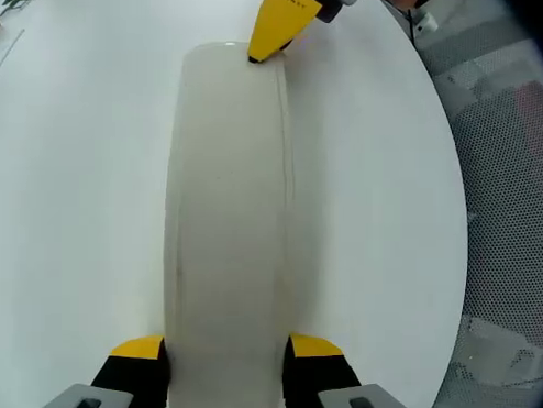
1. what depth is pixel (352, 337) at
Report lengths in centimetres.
12.7 centimetres
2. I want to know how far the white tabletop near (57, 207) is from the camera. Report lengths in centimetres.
10.5 centimetres
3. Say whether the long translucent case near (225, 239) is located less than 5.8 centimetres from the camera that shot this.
Nope
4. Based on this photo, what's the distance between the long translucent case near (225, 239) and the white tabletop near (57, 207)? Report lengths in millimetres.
121 millimetres
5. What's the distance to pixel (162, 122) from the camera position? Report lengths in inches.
5.1 inches
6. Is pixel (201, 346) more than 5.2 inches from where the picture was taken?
Nope
